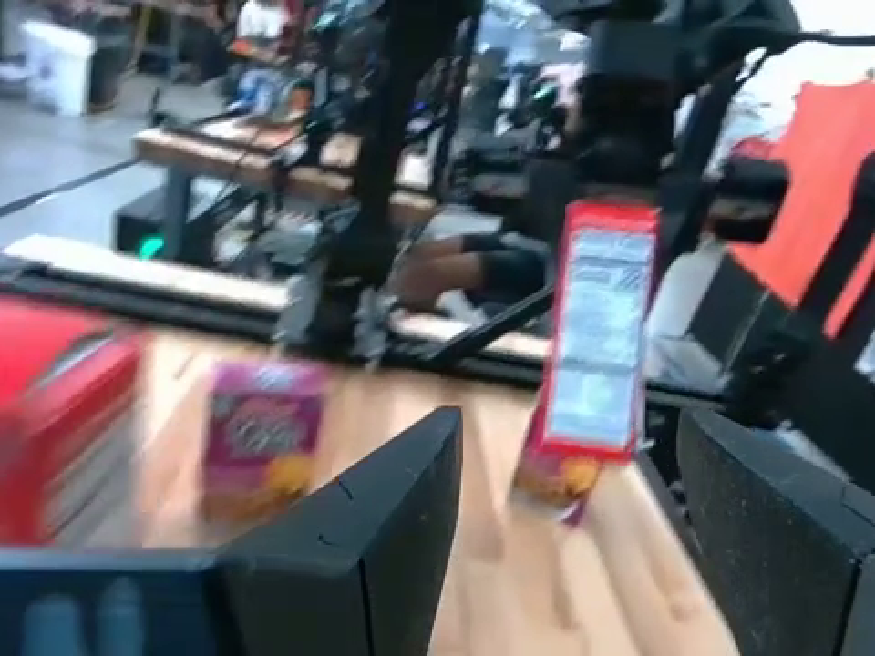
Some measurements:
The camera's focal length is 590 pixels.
Question: Let's figure out how wide the box seen at x=268, y=392 is. In millimetres, please. Reply in plain English.
Answer: To grasp the box seen at x=268, y=392, the gripper must open about 72 mm.

